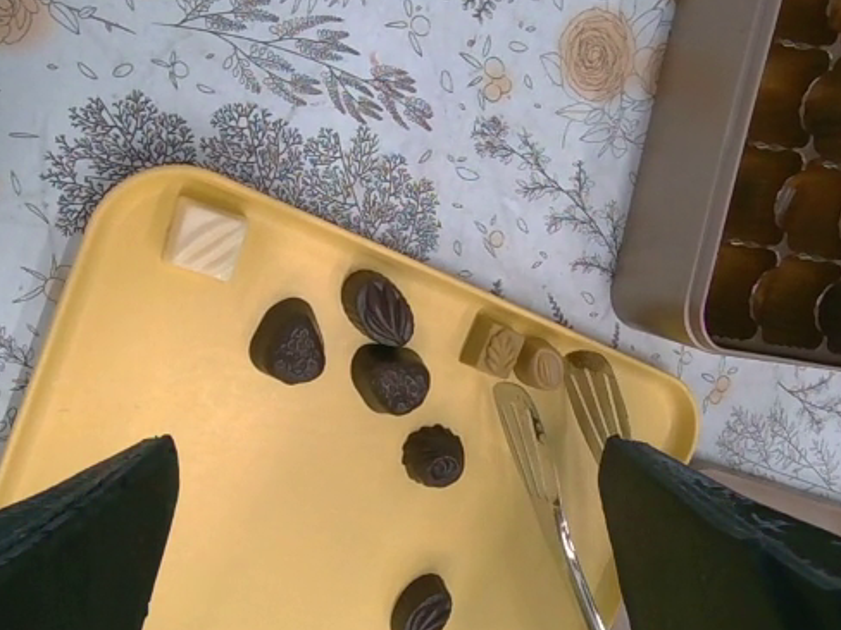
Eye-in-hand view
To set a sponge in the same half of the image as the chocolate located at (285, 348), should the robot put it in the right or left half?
left
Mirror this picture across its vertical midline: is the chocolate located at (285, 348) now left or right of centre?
right
